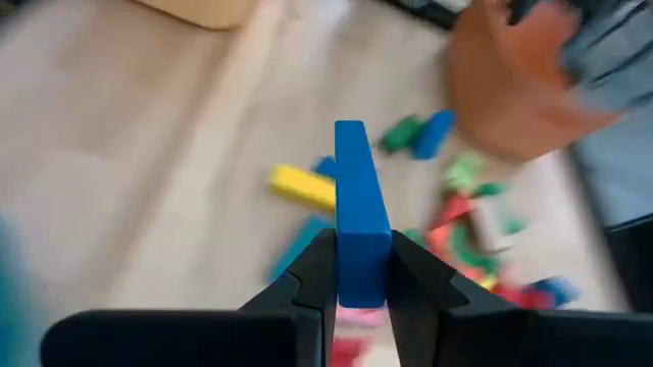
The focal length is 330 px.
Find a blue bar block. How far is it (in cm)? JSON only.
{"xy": [357, 185], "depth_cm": 11.2}
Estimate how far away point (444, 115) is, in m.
0.385
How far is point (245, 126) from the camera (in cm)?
34.3
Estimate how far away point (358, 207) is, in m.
0.100
